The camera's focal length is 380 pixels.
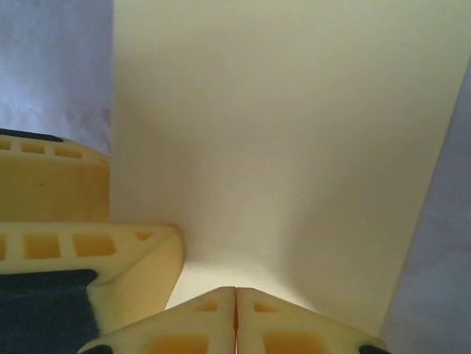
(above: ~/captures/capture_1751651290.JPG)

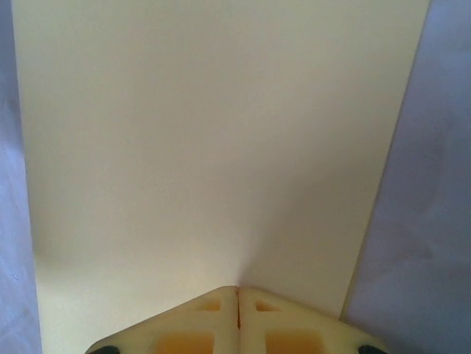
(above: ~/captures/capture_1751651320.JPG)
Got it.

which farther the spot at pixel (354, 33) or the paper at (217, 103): the paper at (217, 103)
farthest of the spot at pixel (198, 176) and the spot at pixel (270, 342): the spot at pixel (198, 176)
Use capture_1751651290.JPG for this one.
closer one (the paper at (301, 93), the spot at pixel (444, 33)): the spot at pixel (444, 33)
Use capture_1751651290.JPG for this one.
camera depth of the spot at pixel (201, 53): 10.7 centimeters
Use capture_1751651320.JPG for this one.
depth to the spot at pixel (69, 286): 16.0 centimeters
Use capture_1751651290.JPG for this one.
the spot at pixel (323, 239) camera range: 9.1 centimeters
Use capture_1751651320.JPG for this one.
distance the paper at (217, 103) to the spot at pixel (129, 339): 5.1 centimeters
